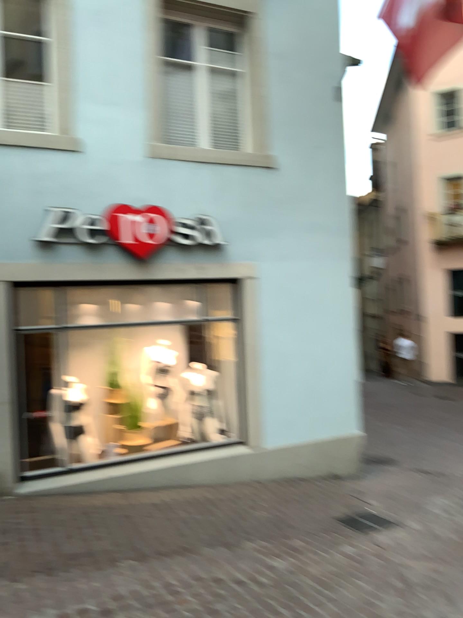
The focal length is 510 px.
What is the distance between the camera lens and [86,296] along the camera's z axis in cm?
491

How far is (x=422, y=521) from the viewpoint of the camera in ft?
15.3

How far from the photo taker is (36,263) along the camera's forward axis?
15.1 feet

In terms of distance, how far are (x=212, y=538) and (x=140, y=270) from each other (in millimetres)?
2429

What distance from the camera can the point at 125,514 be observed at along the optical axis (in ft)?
13.9

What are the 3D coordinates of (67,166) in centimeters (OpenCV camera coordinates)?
(-151, -126, 478)

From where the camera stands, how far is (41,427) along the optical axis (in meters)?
4.69

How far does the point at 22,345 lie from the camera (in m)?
4.57

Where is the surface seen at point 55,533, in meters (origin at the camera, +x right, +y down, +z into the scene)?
(-1.27, 1.68, 3.75)

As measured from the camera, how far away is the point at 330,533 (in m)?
4.24

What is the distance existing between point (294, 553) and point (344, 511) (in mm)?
1200

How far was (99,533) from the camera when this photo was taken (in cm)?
382

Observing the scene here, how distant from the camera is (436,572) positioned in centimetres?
363

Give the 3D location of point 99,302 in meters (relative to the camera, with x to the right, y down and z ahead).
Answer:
(-1.27, 0.00, 4.96)
